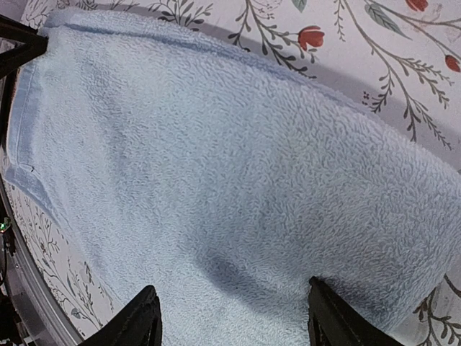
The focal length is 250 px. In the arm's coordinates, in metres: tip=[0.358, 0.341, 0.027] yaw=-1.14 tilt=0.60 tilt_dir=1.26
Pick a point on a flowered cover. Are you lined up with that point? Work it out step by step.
Flowered cover: pixel (387, 53)
Where the gripper would land, going straight down: (244, 286)
Error right in the image ≈ 0.061 m
Error up in the image ≈ 0.097 m
Image right, in the arm's axes = (cos(yaw), sin(yaw)) = (cos(-1.14), sin(-1.14)) = (0.418, -0.909)
Image up, in the arm's axes = (-sin(yaw), cos(yaw)) = (0.909, 0.418)
Move = error right × image right + error up × image up = 0.061 × (0.418, -0.909) + 0.097 × (0.909, 0.418) = (0.114, -0.015) m
New position = tip + move = (0.358, 0.341) + (0.114, -0.015) = (0.472, 0.326) m
Distance to move = √(0.114² + (-0.015)²) = 0.115 m
Lined up (within 0.02 m)? 0.115 ≥ 0.02, so no
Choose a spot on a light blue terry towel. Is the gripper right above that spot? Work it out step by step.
Light blue terry towel: pixel (209, 176)
Where the gripper would land, going straight down: (244, 286)
Error right in the image ≈ -0.016 m
Error up in the image ≈ 0.049 m
Image right, in the arm's axes = (cos(yaw), sin(yaw)) = (cos(-1.14), sin(-1.14)) = (0.418, -0.909)
Image up, in the arm's axes = (-sin(yaw), cos(yaw)) = (0.909, 0.418)
Move = error right × image right + error up × image up = -0.016 × (0.418, -0.909) + 0.049 × (0.909, 0.418) = (0.038, 0.035) m
New position = tip + move = (0.358, 0.341) + (0.038, 0.035) = (0.396, 0.376) m
Distance to move = √(0.038² + 0.035²) = 0.052 m
Lined up (within 0.02 m)? 0.052 ≥ 0.02, so no
